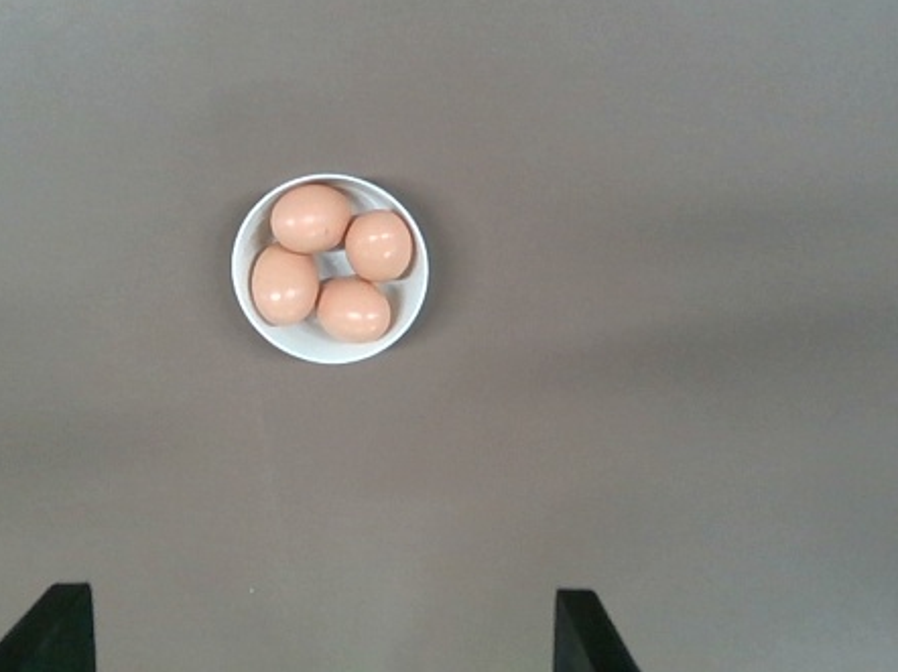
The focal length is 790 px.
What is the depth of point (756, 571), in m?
0.597
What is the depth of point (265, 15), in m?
0.476
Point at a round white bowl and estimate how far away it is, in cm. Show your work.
Location: (303, 338)
Opposite edges: (232, 270), (427, 270)
Span in pixels = 427 - 232 = 195 px
Actual span ≈ 12.1 cm
Distance from the camera = focal length × actual span / span in pixels = 790 × 12.1 / 195 = 49.0 cm
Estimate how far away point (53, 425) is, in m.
0.567
